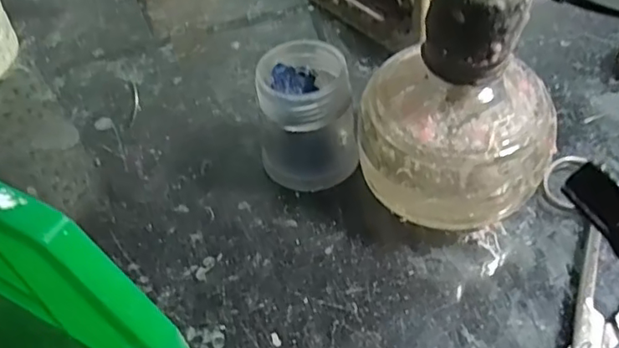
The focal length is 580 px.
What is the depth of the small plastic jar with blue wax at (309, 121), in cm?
25.0
